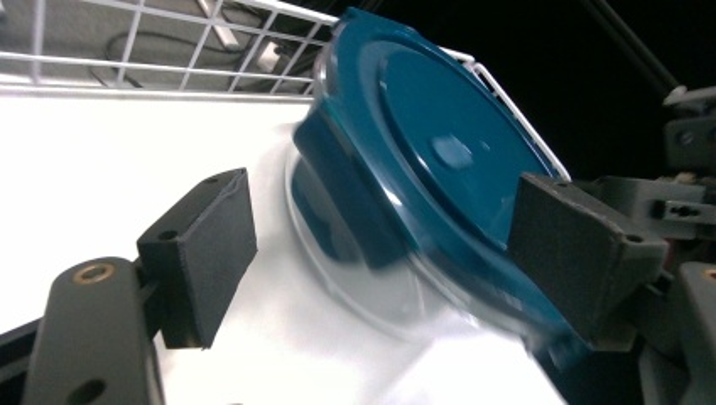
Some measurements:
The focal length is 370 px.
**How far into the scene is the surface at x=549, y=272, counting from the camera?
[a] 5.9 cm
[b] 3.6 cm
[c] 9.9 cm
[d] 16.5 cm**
c

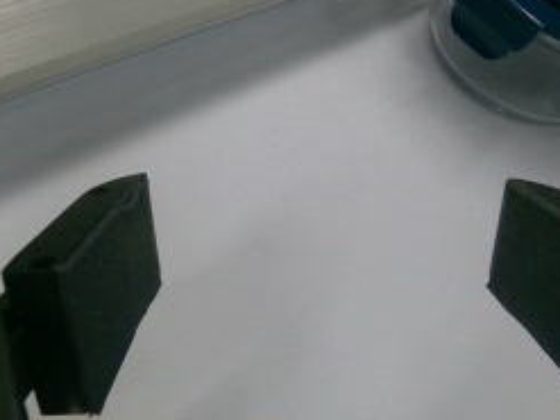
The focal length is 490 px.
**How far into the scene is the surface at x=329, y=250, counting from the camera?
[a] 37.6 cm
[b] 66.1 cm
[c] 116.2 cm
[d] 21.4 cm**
d

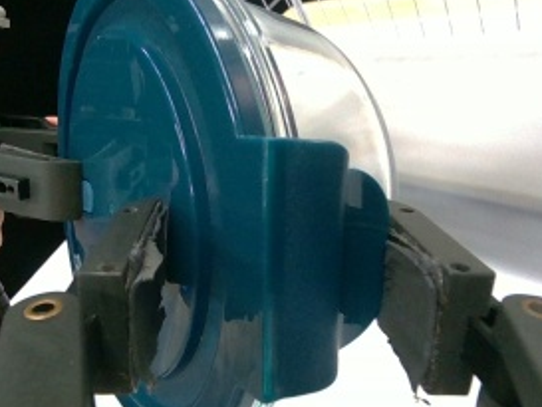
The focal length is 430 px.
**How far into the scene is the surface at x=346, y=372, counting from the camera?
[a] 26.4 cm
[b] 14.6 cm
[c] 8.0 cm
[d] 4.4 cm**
a

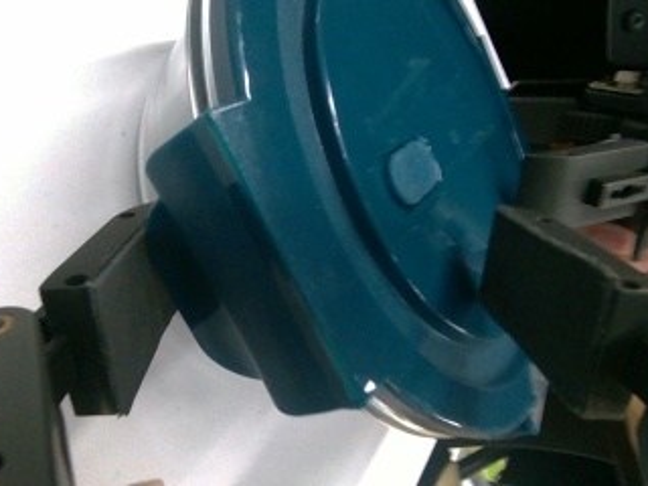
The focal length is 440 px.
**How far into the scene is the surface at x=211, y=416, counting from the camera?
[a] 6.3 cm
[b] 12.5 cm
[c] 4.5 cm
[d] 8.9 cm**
b

